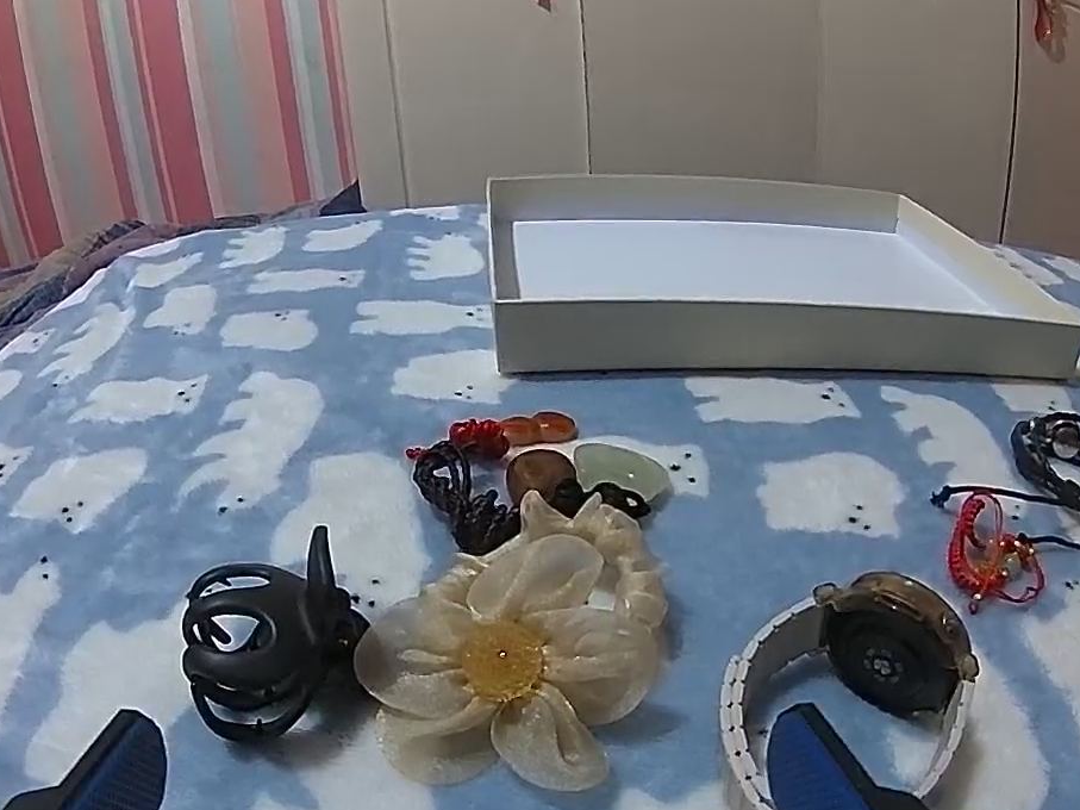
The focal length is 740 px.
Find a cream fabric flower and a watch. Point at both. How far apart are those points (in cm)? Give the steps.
Cream fabric flower: at (498, 662), depth ≈ 17.1 cm
Watch: at (894, 641), depth ≈ 15.7 cm
Difference in the image plane ≈ 9.8 cm
Depth difference = 17.1 - 15.7 = 1.4 cm
Distance = √(difference in the image plane² + depth difference²) = √(9.8² + 1.4²) = 9.9 cm
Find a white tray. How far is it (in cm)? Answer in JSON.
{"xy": [611, 269], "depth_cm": 42.1}
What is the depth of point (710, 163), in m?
1.095
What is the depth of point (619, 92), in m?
1.043
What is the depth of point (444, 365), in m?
0.339
